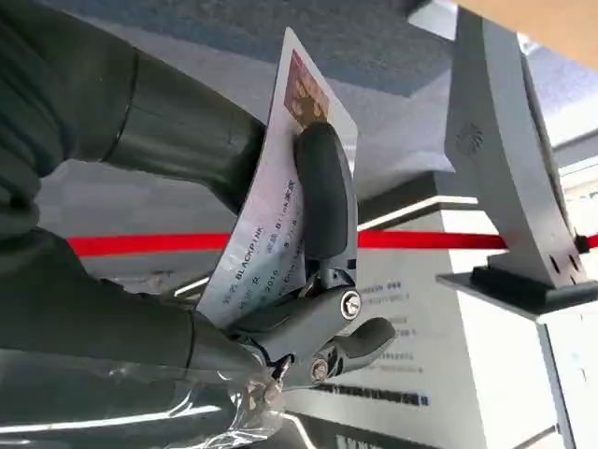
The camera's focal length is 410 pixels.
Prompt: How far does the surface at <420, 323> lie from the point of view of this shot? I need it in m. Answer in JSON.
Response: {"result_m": 3.208}

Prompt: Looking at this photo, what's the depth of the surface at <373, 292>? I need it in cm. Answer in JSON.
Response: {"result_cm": 366.6}

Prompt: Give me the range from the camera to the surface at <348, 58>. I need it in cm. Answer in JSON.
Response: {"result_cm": 159.2}

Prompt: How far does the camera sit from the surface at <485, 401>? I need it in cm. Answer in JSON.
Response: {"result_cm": 278.7}

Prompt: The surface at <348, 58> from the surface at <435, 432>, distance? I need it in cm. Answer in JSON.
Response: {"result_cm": 284.1}

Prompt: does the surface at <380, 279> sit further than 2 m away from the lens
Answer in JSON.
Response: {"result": true}

